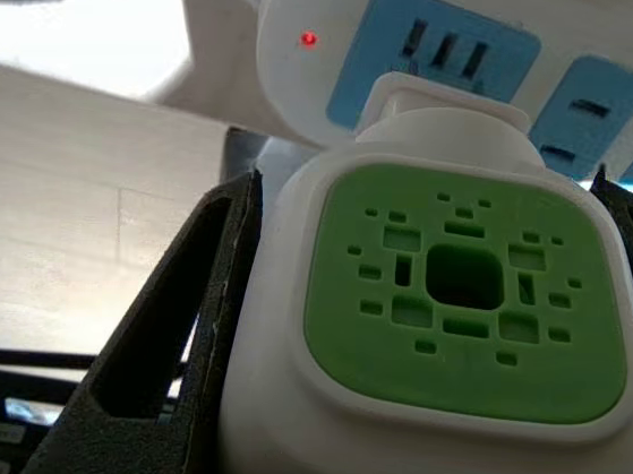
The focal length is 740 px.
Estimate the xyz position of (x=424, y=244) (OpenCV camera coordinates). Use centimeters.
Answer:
(1.3, 0.1, 8.5)

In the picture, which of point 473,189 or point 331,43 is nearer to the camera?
point 473,189

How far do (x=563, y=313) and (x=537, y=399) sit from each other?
11mm

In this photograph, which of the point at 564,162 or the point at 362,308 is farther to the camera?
the point at 564,162

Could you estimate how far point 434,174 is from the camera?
9.1 cm

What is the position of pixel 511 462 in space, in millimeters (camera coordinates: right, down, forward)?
(19, 22, 71)

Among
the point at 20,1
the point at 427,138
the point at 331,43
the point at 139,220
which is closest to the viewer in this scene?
the point at 427,138

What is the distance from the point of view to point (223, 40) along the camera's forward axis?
0.180m

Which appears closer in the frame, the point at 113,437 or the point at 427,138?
the point at 113,437

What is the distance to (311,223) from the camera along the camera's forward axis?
87 millimetres

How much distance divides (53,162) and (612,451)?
1.392 m

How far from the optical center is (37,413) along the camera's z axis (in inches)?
15.83

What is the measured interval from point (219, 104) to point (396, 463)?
0.145 metres

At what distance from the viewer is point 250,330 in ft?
0.271

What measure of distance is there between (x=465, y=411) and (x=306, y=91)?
9.1cm

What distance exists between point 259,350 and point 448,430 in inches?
0.84

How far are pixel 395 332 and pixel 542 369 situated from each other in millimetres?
16

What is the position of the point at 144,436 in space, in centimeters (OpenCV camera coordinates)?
(-1.8, 2.1, 7.7)

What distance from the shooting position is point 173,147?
1.277 meters

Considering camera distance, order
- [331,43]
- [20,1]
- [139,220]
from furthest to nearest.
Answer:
[139,220] > [20,1] > [331,43]

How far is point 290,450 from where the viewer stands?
0.238ft

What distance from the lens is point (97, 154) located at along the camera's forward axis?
4.342 feet

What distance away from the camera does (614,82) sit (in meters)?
0.139
